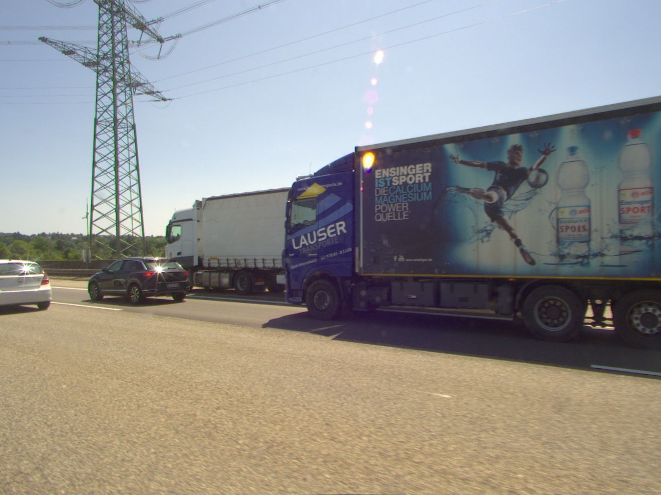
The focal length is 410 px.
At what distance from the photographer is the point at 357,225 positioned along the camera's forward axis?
30.5 ft

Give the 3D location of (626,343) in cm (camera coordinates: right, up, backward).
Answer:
(520, -162, -683)

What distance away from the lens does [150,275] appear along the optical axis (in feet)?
44.2

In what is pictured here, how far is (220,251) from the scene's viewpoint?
17248 millimetres

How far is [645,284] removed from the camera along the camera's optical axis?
672 cm

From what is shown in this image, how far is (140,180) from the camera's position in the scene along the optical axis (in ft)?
258

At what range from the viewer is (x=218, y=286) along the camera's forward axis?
56.8 ft

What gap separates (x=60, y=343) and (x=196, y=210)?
11.4 meters

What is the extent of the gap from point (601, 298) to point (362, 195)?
5.14 m

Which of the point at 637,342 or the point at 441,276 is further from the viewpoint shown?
the point at 441,276

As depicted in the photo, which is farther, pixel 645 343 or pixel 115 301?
pixel 115 301

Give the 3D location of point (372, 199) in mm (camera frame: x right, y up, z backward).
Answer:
(944, 1039, -9105)

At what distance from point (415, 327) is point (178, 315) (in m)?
6.23

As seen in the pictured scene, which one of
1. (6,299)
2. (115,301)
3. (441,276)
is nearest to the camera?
(441,276)

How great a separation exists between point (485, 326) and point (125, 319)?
8633 mm

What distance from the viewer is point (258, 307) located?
12.4 meters

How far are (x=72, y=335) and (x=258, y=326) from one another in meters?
3.59

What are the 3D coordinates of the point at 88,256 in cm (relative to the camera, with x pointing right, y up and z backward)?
(-1891, -68, -3275)

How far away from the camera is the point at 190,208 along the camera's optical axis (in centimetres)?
1880

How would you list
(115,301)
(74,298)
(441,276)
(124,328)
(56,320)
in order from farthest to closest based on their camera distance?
(74,298)
(115,301)
(56,320)
(124,328)
(441,276)

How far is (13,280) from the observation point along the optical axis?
11.5 metres

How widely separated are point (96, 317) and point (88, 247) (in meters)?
25.6

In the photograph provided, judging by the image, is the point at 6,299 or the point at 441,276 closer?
the point at 441,276
